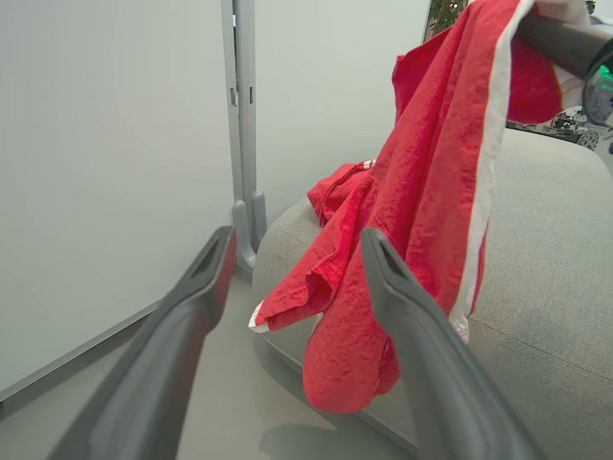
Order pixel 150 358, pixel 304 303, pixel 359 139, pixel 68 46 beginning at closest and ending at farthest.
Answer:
1. pixel 150 358
2. pixel 304 303
3. pixel 68 46
4. pixel 359 139

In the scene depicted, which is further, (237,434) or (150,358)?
(237,434)

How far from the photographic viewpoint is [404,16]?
3.676 feet

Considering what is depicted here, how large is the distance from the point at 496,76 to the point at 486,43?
0.020 m

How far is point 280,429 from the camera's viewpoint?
0.550m

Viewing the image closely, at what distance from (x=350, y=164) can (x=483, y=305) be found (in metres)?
0.262

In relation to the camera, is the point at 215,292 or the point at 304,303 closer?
the point at 215,292

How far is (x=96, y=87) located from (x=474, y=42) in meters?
0.512

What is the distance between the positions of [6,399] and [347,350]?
695 millimetres

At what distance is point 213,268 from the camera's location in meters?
0.083

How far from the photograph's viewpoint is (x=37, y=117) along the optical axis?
39.8cm

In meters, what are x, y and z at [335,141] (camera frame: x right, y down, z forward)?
(0.099, -0.301, 1.048)

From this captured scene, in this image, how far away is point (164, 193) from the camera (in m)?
0.604

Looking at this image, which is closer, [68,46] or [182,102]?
[68,46]

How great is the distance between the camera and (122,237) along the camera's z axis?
566 millimetres

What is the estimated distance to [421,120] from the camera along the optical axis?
0.200 metres

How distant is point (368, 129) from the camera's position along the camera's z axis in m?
1.204

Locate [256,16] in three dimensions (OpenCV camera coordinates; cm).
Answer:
(-10.6, -45.6, 63.3)

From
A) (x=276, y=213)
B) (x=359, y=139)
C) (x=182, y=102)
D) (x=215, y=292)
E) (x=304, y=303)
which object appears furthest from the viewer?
(x=359, y=139)

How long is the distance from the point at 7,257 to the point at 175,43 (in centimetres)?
44.0

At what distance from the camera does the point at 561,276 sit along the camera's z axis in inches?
15.34

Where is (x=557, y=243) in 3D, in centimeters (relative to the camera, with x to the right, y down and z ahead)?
(35.4, 1.9, 44.5)

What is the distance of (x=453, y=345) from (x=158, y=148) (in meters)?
0.611
